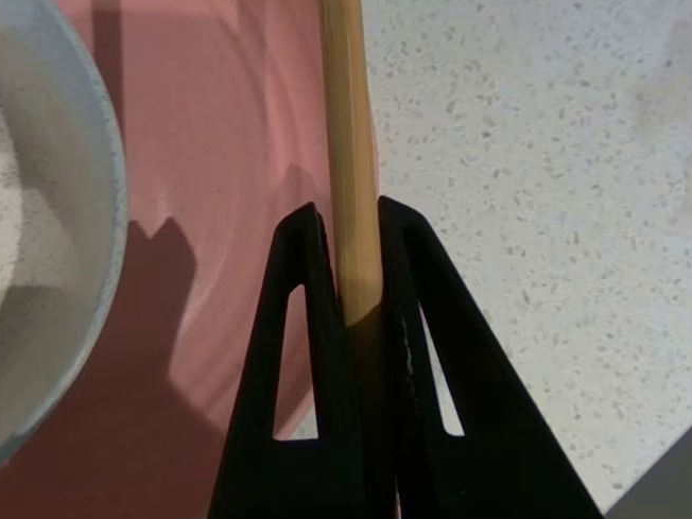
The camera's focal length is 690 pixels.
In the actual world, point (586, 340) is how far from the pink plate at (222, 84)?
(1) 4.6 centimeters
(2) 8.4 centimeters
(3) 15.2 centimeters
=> (3) 15.2 centimeters
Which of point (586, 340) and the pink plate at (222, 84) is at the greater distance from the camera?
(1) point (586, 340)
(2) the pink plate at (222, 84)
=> (1) point (586, 340)
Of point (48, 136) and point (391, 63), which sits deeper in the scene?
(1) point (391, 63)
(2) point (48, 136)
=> (1) point (391, 63)
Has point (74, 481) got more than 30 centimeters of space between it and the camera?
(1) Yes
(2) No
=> (2) No
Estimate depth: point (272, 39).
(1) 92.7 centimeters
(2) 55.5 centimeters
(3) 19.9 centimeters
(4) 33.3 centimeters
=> (3) 19.9 centimeters
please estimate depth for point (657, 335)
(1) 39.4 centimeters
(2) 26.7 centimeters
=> (2) 26.7 centimeters
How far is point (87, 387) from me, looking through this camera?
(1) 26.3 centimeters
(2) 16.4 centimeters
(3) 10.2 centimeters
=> (2) 16.4 centimeters
